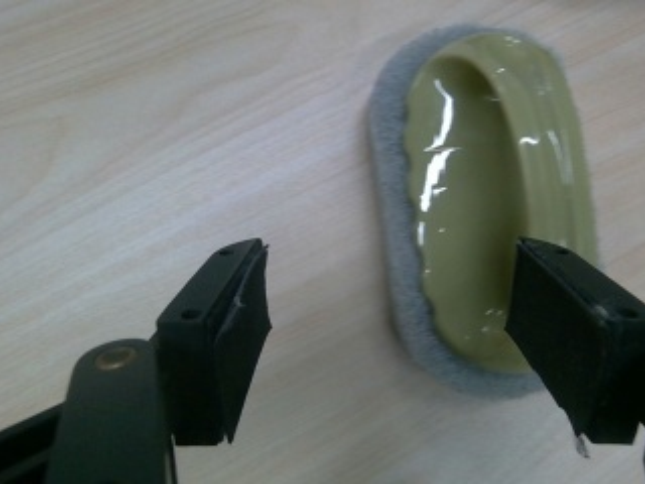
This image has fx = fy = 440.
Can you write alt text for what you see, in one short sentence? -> A glossy olive-green object with a fuzzy grey base lies on a pale wooden surface between open black gripper jaws.
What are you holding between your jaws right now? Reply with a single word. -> Nothing
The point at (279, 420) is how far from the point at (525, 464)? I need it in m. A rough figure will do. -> 0.10
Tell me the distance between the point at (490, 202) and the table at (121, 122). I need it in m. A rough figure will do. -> 0.14
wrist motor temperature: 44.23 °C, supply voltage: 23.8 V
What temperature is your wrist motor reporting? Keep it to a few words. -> 44.23 °C
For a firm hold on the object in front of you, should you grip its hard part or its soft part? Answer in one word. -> Hard
